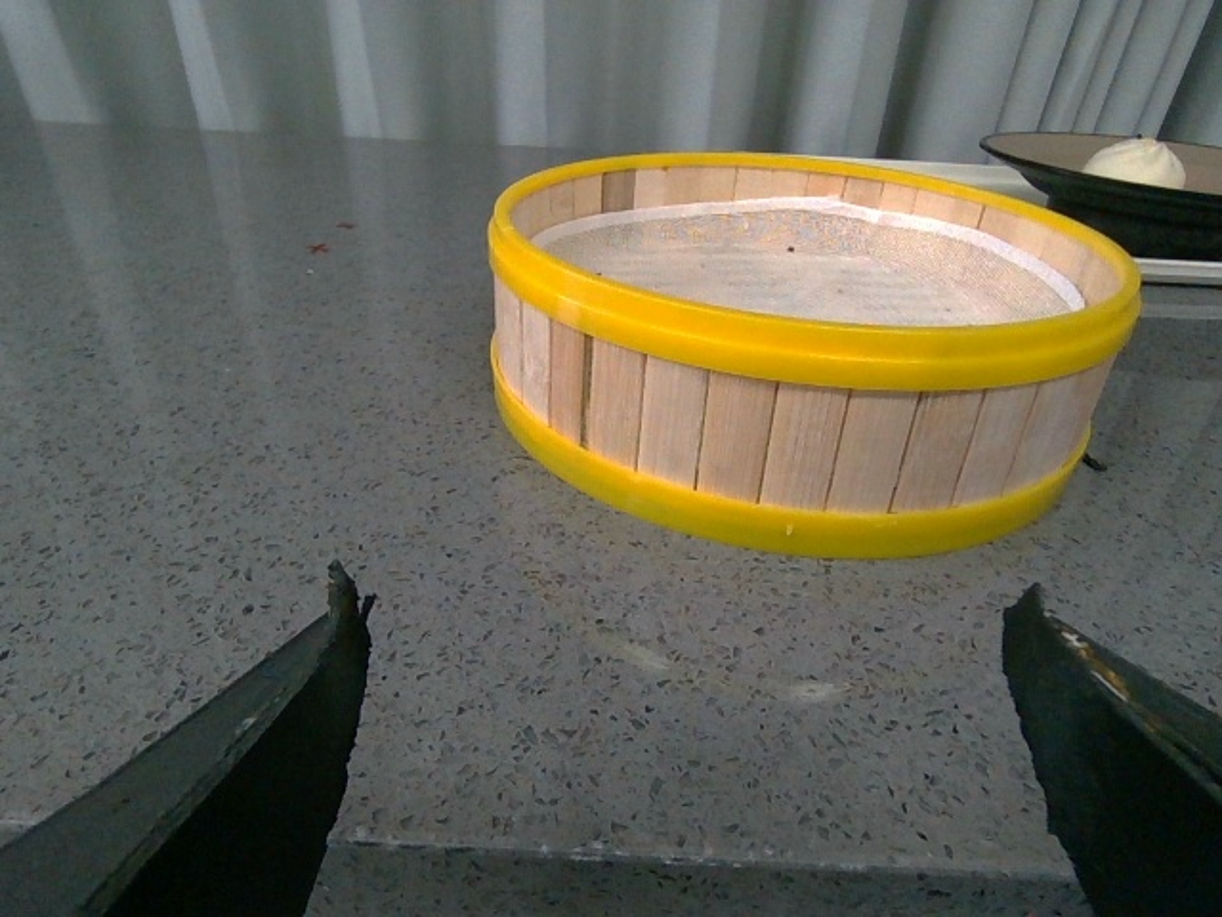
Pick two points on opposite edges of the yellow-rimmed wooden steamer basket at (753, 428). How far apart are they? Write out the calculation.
True size ≈ 18.2 cm
Edges: (497, 315), (1099, 395)
Size in pixels = √((1099 − 497)² + (395 − 315)²) = 607 px
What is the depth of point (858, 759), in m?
0.157
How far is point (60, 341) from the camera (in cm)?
31.5
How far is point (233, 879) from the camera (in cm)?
7.0
